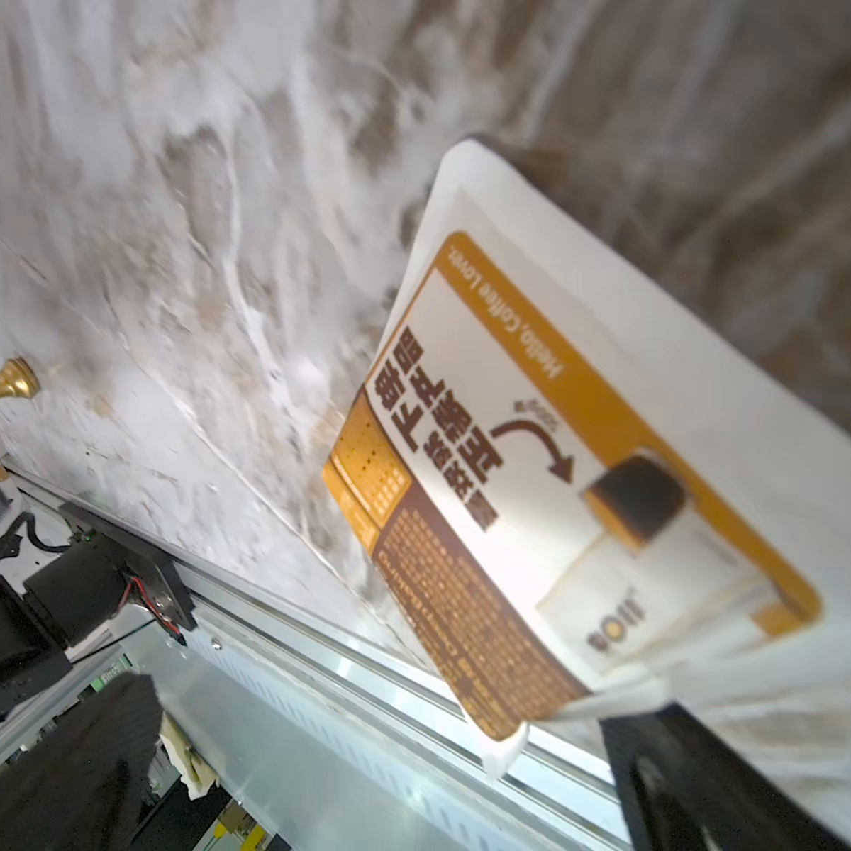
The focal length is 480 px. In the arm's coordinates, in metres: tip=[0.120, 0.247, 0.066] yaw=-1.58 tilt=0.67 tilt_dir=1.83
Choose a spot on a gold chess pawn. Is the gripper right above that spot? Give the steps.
Gold chess pawn: pixel (15, 382)
Where the gripper would land: (506, 522)
Gap right in the image ≈ -0.345 m
Gap up in the image ≈ -0.078 m, ignoring height (the point only appears above the landing spot because of the viewpoint)
Image right, in the arm's axes = (cos(yaw), sin(yaw)) = (cos(-1.58), sin(-1.58)) = (-0.009, -1.000)
Image up, in the arm's axes = (-sin(yaw), cos(yaw)) = (1.000, -0.009)
Move = gap right × image right + gap up × image up = -0.345 × (-0.009, -1.000) + (-0.078) × (1.000, -0.009) = (-0.075, 0.346) m
Goal = tip + move = (0.120, 0.247) + (-0.075, 0.346) = (0.045, 0.593) m
Distance to move = √((-0.075)² + 0.346²) = 0.354 m
Lined up (within 0.02 m)? 0.354 ≥ 0.02, so no
